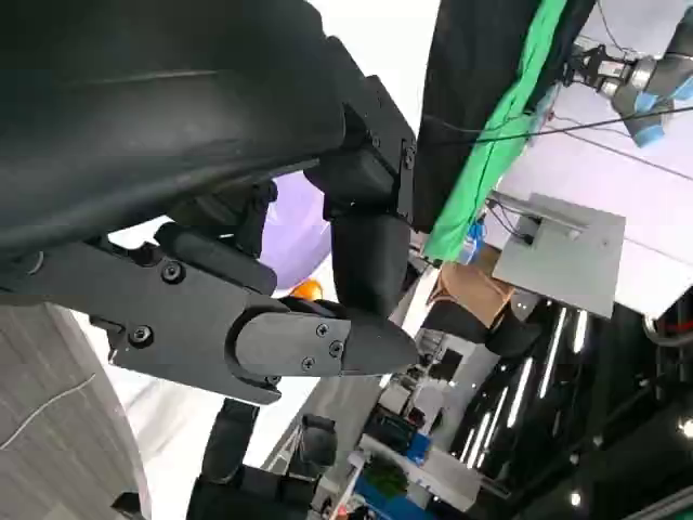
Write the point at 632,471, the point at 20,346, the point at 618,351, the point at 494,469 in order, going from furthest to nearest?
1. the point at 494,469
2. the point at 618,351
3. the point at 632,471
4. the point at 20,346

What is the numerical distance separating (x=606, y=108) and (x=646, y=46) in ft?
1.037

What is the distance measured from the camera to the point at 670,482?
2.706 m

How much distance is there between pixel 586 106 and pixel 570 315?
3598 mm

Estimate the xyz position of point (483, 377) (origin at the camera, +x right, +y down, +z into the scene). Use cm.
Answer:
(163.0, 144.4, 528.6)

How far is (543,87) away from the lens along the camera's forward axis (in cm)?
106.2

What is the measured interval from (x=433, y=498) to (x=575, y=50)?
5.288 metres

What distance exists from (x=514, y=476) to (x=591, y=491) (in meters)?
1.719

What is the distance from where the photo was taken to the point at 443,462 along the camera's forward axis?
205.88 inches

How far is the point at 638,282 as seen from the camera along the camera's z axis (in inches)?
82.48

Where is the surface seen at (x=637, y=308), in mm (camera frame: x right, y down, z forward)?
(1462, 240, 2166)

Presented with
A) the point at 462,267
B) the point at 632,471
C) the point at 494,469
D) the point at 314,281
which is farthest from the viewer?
the point at 494,469

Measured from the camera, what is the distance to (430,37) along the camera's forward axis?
538mm

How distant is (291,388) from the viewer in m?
0.658

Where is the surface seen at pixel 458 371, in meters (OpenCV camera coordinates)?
(1.339, 1.382, 5.365)

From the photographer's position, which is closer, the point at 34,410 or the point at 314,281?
the point at 314,281

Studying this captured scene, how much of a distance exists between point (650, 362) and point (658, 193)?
2474 mm

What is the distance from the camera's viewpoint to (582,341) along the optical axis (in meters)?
4.437

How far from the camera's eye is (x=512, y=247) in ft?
4.559

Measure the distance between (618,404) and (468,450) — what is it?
89.91 inches

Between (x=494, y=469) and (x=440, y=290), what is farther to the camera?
(x=494, y=469)

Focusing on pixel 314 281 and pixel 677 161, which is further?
pixel 677 161

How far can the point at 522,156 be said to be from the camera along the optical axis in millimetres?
2087
